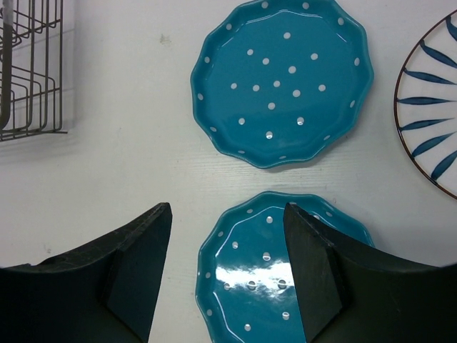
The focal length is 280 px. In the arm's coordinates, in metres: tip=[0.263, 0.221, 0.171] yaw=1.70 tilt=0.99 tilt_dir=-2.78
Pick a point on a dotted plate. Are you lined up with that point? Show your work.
Dotted plate: pixel (281, 78)
Spot straight below the gripper: (279, 203)
Error right in the image ≈ 0.005 m
Error up in the image ≈ 0.138 m
Image right, in the arm's axes = (cos(yaw), sin(yaw)) = (cos(1.70), sin(1.70)) = (-0.129, 0.992)
Image up, in the arm's axes = (-sin(yaw), cos(yaw)) = (-0.992, -0.129)
Move = error right × image right + error up × image up = 0.005 × (-0.129, 0.992) + 0.138 × (-0.992, -0.129) = (-0.138, -0.013) m
Goal = tip + move = (0.263, 0.221) + (-0.138, -0.013) = (0.125, 0.208) m
Distance to move = √((-0.138)² + (-0.013)²) = 0.139 m
Lined up (within 0.02 m)? 0.139 ≥ 0.02, so no
